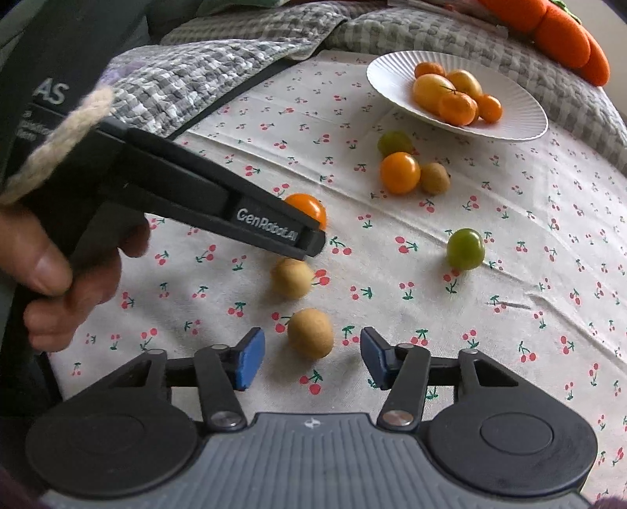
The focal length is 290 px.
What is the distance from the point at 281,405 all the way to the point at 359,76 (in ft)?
1.273

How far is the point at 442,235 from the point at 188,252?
0.629 feet

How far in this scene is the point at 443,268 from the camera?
18.5cm

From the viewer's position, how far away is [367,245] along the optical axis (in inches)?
7.87

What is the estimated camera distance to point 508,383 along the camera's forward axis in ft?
0.212

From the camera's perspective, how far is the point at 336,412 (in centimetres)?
14.7

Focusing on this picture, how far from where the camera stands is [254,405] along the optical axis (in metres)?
0.152

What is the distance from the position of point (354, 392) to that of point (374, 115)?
0.889ft

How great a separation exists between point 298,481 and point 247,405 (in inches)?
4.91

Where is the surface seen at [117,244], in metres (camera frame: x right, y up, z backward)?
(-0.085, 0.009, -0.107)

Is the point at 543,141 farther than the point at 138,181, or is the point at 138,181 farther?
the point at 543,141

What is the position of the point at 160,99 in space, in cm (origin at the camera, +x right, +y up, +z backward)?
(-18.5, 20.4, -27.8)

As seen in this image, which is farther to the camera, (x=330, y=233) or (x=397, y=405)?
(x=330, y=233)

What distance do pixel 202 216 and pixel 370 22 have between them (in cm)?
47.1

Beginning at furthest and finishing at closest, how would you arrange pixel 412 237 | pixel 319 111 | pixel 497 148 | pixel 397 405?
pixel 319 111, pixel 497 148, pixel 412 237, pixel 397 405

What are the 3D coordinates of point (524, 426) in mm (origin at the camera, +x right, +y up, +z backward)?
(47, -36, -44)

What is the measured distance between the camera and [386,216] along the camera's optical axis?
21.0cm

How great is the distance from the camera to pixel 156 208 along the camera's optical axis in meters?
0.073

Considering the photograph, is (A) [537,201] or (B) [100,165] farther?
(A) [537,201]

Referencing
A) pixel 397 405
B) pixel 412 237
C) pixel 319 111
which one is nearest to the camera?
pixel 397 405

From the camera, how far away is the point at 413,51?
0.948ft

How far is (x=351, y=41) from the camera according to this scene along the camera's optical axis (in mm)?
364

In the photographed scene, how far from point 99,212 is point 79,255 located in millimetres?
21
